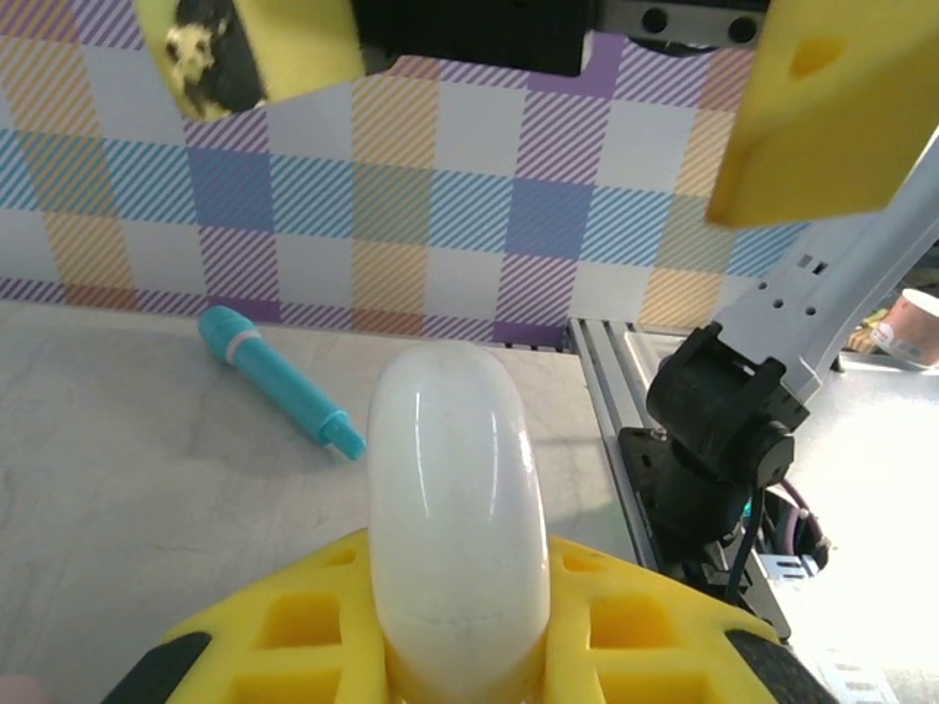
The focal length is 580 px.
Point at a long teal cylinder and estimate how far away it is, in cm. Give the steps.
Pixel: (278, 385)
Edges: (270, 399), (296, 369)
Size in the image = √((296 - 270)² + (399 - 369)²) = 40 px
Real size ≈ 3.4 cm
Depth = focal length × real size / size in the image = 580 × 3.4 / 40 = 49.3 cm
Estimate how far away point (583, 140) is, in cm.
60.1
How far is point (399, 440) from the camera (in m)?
0.06
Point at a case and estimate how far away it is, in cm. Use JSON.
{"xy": [458, 497], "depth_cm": 5.9}
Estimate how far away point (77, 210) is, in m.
0.64
